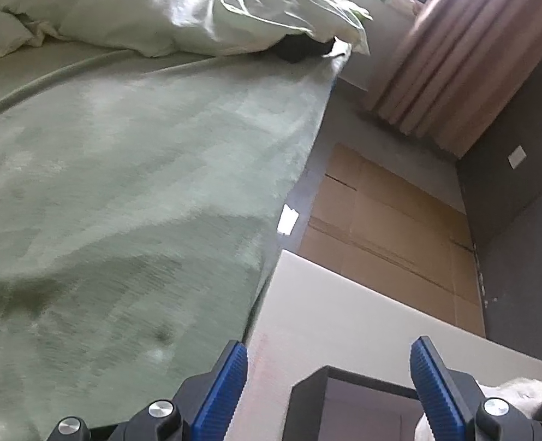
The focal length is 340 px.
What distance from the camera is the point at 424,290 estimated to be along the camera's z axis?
94.6cm

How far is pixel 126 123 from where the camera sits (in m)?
0.349

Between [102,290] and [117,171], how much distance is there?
12.6 centimetres

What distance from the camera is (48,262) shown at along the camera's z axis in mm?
218

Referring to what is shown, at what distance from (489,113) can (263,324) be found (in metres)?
1.602

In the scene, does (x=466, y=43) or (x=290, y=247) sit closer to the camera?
(x=290, y=247)

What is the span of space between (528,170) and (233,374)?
134.9 centimetres

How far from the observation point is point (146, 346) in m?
0.209

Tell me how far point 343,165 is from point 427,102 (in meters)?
0.568

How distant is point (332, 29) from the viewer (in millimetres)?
611

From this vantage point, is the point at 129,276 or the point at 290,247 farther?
the point at 290,247

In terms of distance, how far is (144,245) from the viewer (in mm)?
256

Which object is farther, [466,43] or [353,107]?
[353,107]

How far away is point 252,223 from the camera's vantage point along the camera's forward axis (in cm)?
31.7

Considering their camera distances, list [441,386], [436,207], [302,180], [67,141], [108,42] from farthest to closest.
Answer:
1. [436,207]
2. [302,180]
3. [108,42]
4. [67,141]
5. [441,386]

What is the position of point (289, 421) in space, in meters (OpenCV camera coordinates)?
(0.008, 0.132, 0.194)

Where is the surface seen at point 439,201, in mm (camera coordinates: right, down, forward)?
(714, -94, 1312)

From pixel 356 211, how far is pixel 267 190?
786mm

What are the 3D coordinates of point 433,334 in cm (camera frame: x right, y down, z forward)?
(15.9, 11.3, 29.1)

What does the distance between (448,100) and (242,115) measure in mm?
1299

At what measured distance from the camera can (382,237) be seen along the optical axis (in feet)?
3.419

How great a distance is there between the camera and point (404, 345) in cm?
27.5

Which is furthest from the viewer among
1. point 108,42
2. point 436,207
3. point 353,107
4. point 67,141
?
point 353,107
